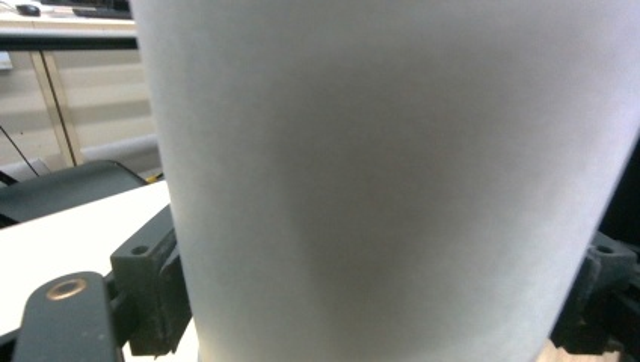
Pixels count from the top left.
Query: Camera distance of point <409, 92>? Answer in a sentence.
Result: It's roughly 3.6 cm from the lens.
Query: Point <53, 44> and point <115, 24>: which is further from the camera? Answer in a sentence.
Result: Point <115, 24> is deeper.
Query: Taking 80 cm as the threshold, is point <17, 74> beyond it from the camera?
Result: Yep
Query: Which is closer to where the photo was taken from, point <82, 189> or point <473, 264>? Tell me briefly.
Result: Point <473, 264>, I think.
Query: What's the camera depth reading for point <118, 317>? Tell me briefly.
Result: About 6.3 cm from the camera.
